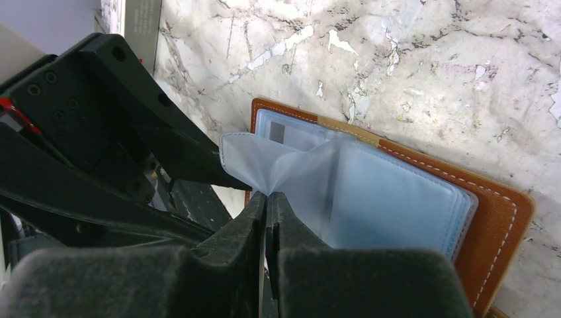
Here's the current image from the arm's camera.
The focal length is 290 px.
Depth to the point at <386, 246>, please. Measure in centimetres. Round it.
13 centimeters
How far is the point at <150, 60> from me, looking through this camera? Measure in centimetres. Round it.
33 centimeters
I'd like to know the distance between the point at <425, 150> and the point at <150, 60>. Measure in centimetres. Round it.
32 centimeters
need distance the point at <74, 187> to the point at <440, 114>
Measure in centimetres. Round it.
16 centimeters
